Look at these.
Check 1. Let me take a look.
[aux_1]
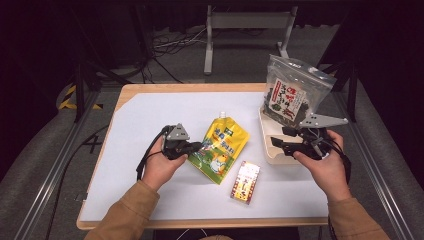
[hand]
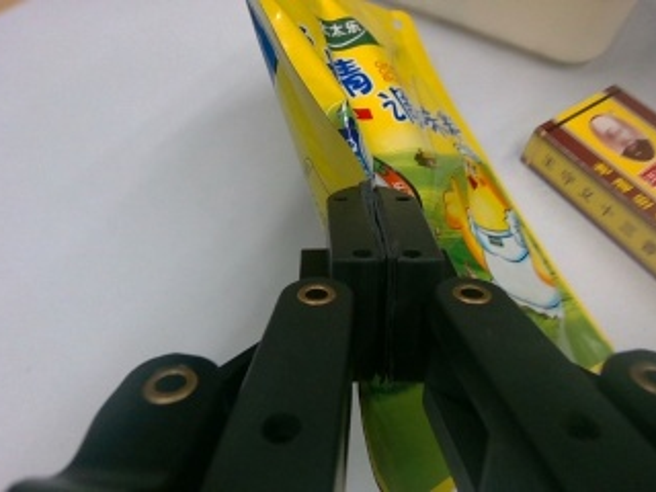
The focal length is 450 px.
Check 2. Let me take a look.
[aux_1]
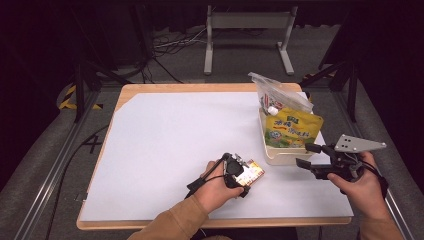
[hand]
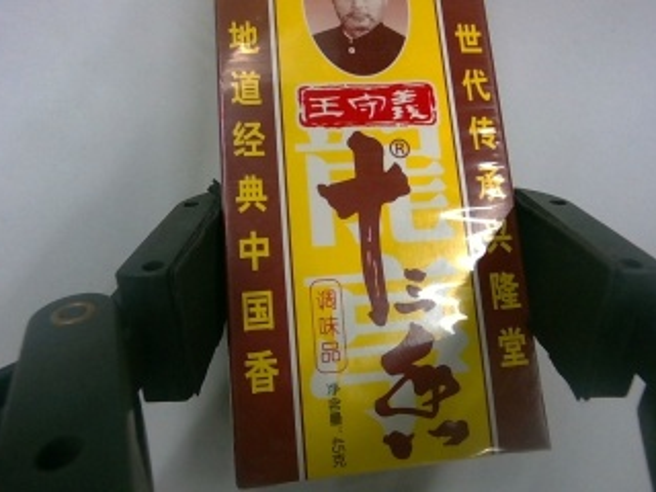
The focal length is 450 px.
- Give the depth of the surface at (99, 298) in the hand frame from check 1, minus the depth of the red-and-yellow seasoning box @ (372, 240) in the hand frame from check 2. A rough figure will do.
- 0.11 m.
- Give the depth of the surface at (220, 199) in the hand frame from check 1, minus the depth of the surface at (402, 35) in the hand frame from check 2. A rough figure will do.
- 0.13 m.
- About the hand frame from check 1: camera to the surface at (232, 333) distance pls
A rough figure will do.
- 0.18 m.
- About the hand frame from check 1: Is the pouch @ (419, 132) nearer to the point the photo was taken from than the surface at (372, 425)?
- No.
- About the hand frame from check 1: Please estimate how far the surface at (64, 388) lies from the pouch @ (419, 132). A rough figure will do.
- 0.16 m.
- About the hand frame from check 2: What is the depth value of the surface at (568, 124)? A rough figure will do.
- 0.12 m.
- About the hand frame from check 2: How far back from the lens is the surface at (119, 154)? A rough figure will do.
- 0.11 m.
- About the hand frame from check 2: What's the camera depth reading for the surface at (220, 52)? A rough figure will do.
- 0.08 m.
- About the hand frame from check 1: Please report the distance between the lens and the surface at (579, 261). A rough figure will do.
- 0.20 m.
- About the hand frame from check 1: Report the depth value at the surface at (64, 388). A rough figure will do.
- 0.17 m.
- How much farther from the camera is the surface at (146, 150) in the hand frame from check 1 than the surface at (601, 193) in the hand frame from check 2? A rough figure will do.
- 0.11 m.
